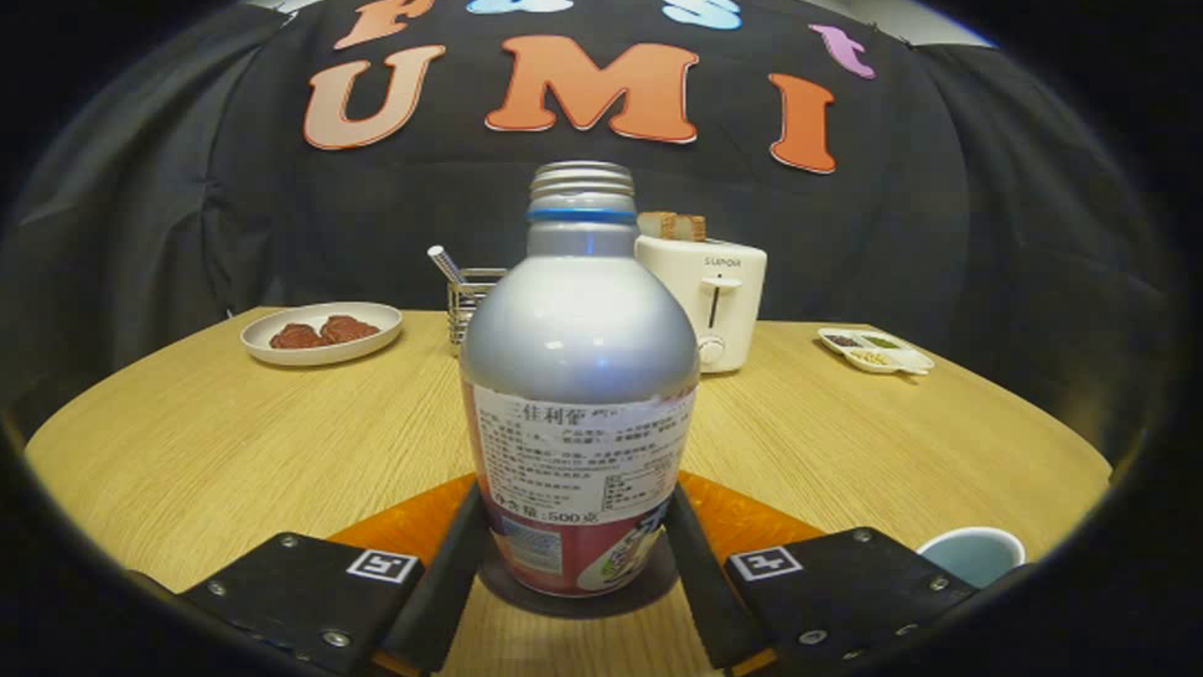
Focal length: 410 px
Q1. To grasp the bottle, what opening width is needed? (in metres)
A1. Roughly 0.063 metres.

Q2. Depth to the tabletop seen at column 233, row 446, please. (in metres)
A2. Roughly 0.230 metres.

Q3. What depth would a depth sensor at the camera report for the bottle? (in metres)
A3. Roughly 0.094 metres.

